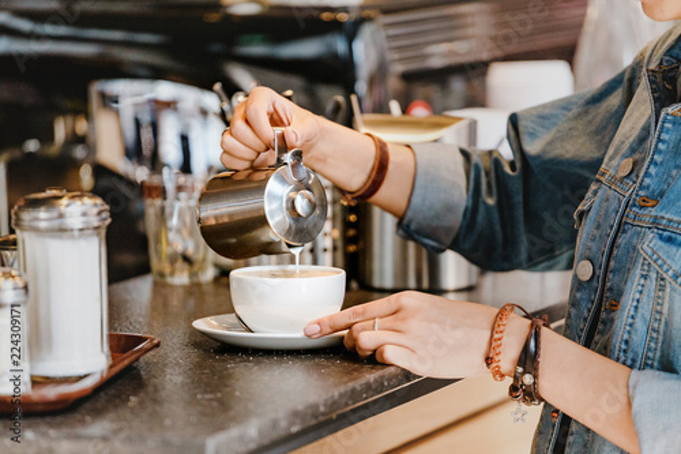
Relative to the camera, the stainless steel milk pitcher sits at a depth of 1091 millimetres.
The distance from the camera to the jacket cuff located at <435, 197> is 1343 millimetres.
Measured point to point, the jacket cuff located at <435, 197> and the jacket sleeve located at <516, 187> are 92 millimetres apart.
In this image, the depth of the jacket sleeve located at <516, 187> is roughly 1356 millimetres.
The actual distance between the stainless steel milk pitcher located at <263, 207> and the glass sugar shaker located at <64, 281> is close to 210 millimetres.
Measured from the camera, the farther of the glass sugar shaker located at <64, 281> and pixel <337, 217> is pixel <337, 217>.
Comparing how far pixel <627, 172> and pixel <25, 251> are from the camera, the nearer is pixel <25, 251>.
